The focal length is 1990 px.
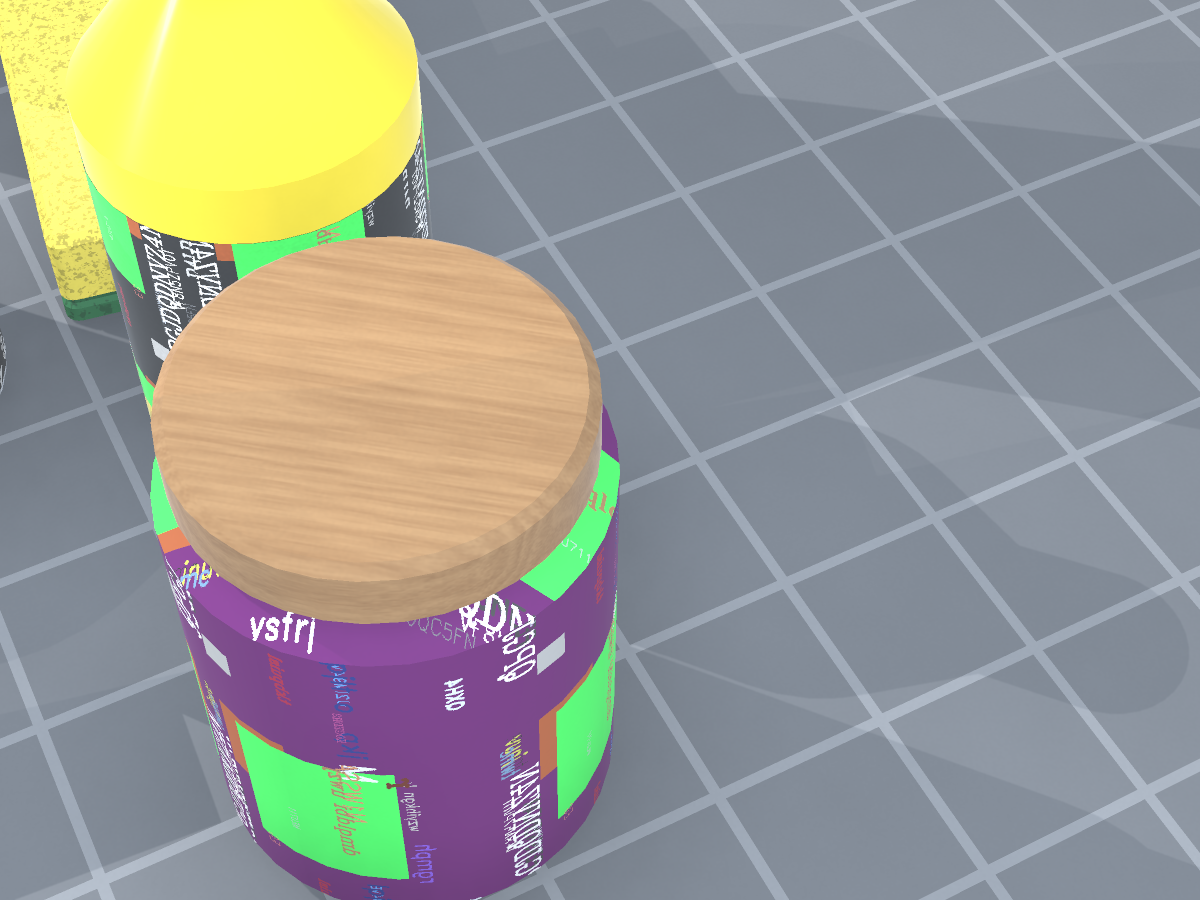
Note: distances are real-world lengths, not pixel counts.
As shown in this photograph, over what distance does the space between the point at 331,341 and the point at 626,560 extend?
0.409 ft

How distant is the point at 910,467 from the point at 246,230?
0.158 m

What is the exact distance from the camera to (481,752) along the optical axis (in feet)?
1.074

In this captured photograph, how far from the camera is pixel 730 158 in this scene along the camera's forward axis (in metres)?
0.500

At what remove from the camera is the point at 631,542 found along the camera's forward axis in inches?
16.74

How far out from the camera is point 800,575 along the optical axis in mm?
420

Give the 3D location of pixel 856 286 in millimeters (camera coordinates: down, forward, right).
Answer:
(-39, 472, 61)

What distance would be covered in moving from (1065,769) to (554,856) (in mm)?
102

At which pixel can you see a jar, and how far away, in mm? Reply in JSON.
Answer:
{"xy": [395, 562], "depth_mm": 288}

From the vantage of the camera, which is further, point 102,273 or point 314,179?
point 102,273

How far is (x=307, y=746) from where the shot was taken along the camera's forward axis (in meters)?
0.323

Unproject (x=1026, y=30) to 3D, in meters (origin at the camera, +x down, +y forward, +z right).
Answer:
(-0.112, 0.531, 0.114)

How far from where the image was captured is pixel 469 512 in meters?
0.294

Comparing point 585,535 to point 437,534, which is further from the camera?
point 585,535

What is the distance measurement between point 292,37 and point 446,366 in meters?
0.080

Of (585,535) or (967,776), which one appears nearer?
(585,535)

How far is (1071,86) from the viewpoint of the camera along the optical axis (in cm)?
51.7

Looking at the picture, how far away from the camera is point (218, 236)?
0.366 metres
